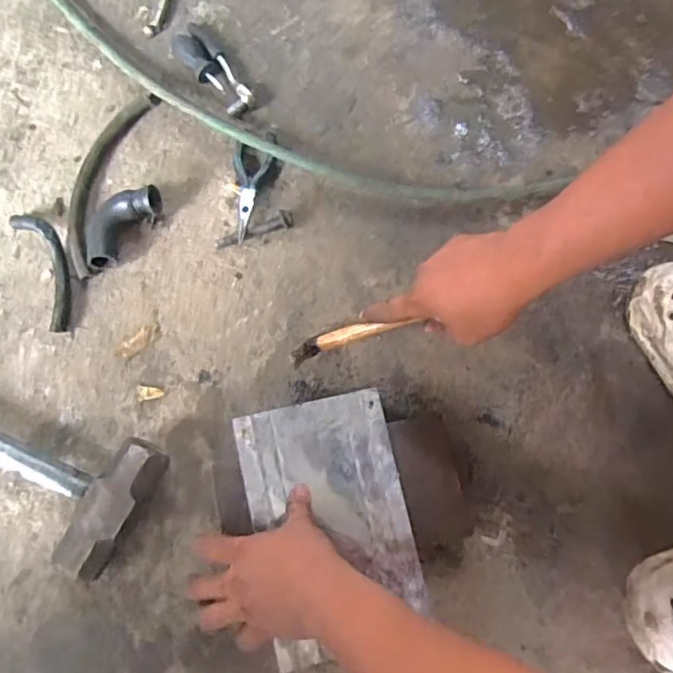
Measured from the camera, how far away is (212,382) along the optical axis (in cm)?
67.1

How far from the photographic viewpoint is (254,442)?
60.4 cm

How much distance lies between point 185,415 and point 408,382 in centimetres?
26.9

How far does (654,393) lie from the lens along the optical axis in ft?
2.192

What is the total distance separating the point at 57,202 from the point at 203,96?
23.5 centimetres

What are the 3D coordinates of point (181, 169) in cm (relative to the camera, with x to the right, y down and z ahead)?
(-20.1, -21.7, 73.0)

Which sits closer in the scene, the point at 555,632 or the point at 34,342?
the point at 555,632

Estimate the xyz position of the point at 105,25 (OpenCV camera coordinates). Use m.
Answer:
(-0.315, -0.424, 0.769)

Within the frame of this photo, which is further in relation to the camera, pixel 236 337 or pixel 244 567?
pixel 236 337

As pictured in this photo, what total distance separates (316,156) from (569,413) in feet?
1.466

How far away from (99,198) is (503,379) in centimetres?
55.3

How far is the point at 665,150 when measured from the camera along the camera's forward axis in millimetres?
365

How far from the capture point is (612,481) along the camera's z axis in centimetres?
64.6

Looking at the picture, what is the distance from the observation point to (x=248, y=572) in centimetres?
49.3

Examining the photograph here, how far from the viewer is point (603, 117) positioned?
0.759 m

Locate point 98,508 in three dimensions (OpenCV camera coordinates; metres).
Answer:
(-0.245, 0.177, 0.578)

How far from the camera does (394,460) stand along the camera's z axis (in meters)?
0.608

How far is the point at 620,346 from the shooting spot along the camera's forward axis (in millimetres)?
686

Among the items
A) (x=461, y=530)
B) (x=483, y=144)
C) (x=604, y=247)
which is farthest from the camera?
(x=483, y=144)

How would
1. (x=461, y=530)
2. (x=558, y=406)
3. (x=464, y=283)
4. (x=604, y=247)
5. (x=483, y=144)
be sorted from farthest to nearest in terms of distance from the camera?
(x=483, y=144) > (x=558, y=406) > (x=461, y=530) > (x=464, y=283) > (x=604, y=247)

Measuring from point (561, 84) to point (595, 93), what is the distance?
0.151 feet

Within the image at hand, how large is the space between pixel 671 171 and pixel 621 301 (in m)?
0.363

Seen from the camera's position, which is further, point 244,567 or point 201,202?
point 201,202
